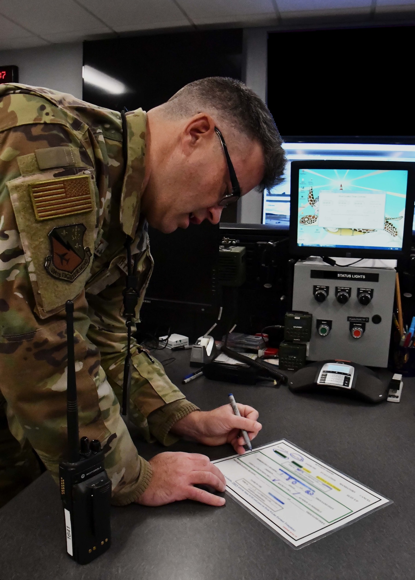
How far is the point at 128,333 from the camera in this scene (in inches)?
40.8

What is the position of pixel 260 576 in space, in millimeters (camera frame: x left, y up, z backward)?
(-72, -393, -637)

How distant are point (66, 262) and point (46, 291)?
54 mm

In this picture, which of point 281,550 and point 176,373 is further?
point 176,373

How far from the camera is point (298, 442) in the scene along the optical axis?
1009mm

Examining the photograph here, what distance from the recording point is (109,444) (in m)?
0.76

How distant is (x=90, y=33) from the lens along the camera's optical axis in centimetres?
438

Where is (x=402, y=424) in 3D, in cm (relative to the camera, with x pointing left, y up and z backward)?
(-46, -32, -110)

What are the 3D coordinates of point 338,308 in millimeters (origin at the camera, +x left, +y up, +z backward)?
(-410, -60, -1457)

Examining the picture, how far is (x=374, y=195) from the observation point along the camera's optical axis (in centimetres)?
142

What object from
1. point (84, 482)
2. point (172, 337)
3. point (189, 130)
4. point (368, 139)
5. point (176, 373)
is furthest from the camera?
point (368, 139)

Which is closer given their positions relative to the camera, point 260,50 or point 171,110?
point 171,110

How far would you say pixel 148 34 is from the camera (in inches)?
168

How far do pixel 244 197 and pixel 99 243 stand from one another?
3.46 m

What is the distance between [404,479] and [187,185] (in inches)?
27.8

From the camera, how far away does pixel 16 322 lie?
0.67 metres

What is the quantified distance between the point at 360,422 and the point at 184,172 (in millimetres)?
713

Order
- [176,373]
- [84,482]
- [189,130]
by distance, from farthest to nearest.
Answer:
[176,373] → [189,130] → [84,482]

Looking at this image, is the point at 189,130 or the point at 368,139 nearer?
the point at 189,130

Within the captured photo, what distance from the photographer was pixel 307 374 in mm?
1302

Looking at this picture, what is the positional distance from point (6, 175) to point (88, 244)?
0.50ft

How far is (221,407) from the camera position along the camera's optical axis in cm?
103

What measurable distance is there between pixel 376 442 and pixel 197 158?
2.35ft
